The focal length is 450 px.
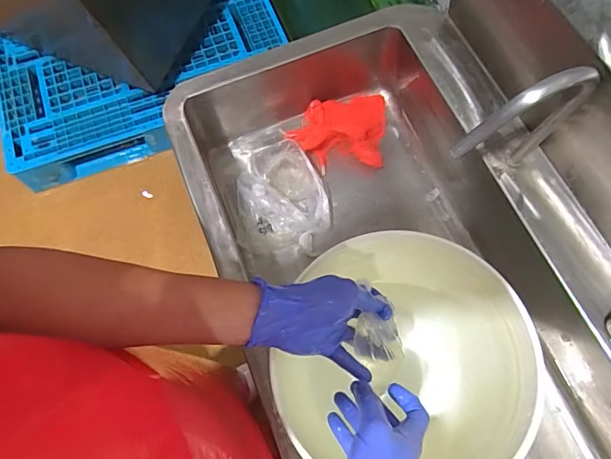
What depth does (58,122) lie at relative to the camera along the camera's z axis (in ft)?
5.53

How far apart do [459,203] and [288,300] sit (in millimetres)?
586

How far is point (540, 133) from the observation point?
63.6 cm

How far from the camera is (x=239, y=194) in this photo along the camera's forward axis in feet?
2.83

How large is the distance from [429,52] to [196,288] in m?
0.62

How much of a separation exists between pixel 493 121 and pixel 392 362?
0.31 meters

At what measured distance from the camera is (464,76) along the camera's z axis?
0.78 meters

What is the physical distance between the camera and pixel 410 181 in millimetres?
922

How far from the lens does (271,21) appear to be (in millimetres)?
1885

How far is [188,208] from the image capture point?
177.8cm

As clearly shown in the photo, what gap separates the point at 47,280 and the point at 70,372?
0.382 feet

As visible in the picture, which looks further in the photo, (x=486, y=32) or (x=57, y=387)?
(x=486, y=32)

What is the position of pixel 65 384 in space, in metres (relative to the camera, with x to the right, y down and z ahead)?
(-0.158, 0.102, 0.295)

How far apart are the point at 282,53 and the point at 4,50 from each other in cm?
156.4

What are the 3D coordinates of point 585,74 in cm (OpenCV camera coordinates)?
(30.6, -17.0, 49.1)

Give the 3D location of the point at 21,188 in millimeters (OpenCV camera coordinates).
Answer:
(-1090, -158, 1724)

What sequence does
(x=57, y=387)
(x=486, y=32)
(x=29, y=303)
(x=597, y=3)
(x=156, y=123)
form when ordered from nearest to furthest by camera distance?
1. (x=57, y=387)
2. (x=29, y=303)
3. (x=597, y=3)
4. (x=486, y=32)
5. (x=156, y=123)

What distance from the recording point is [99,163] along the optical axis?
170.9 cm

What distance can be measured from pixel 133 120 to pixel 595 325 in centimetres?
156.5

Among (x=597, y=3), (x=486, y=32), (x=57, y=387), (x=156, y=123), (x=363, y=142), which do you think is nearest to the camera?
(x=57, y=387)

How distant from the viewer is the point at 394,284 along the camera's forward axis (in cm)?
71.0

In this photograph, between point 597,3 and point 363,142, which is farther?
point 363,142

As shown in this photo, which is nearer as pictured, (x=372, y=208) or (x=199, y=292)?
(x=199, y=292)
